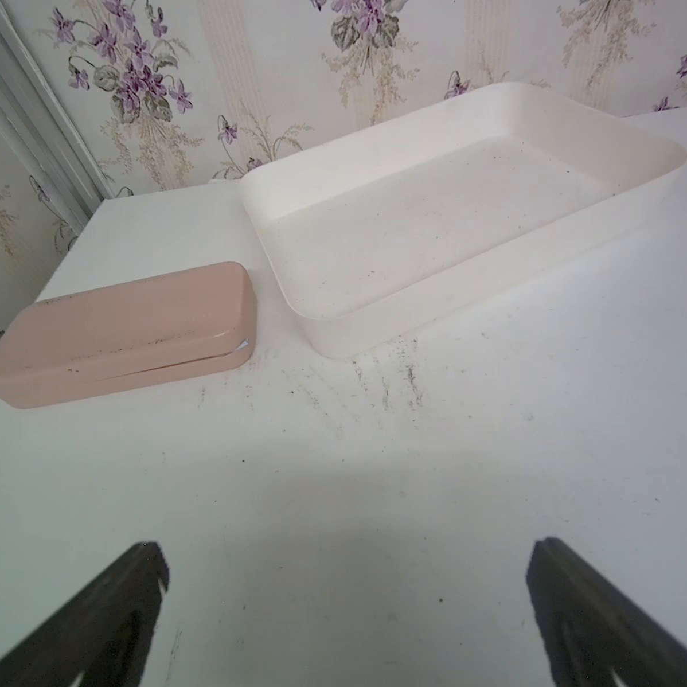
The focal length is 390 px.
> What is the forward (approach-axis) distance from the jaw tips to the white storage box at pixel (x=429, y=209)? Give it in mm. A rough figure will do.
263
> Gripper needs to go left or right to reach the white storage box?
right
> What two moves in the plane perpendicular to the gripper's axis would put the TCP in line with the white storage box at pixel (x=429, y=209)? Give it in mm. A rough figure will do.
right 66; up 35
